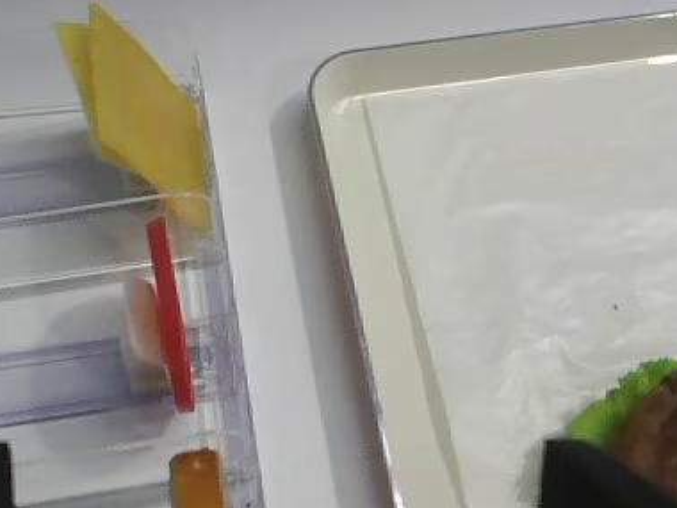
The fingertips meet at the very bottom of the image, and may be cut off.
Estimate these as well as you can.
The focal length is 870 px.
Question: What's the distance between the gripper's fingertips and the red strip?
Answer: approx. 24.0 cm

